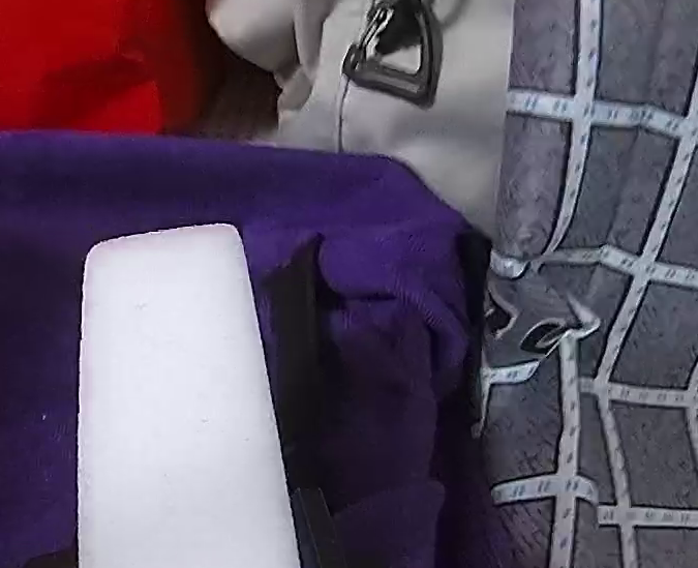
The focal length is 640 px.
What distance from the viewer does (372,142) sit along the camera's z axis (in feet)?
0.745

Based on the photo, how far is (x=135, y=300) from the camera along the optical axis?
4.35 inches

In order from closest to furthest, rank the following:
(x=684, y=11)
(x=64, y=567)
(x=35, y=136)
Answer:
(x=64, y=567) < (x=684, y=11) < (x=35, y=136)

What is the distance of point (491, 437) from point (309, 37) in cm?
15.3

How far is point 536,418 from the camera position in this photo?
0.169 m

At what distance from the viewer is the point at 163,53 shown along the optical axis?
23.5 cm

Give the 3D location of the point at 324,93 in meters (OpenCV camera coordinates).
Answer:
(-0.007, -0.070, 0.228)

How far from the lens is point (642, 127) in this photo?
15.3 cm

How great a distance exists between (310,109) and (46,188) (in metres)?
0.109

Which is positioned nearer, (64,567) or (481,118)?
(64,567)

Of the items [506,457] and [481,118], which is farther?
[481,118]

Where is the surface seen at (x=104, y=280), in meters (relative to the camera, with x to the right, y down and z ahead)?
(-0.045, -0.001, 0.113)

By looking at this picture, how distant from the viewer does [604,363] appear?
0.192m

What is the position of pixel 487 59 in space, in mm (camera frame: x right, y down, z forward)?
(49, -75, 203)

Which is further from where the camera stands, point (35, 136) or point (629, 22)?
point (35, 136)

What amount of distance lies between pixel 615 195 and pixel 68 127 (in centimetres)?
20.7

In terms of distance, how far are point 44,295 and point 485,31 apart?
182mm

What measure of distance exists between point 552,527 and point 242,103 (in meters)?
0.242

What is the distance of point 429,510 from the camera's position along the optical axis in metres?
0.146

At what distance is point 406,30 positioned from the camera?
0.209 metres

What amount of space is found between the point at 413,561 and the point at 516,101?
0.115 m

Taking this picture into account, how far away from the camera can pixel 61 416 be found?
0.185 m

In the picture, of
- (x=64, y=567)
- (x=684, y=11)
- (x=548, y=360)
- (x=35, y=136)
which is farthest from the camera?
(x=35, y=136)
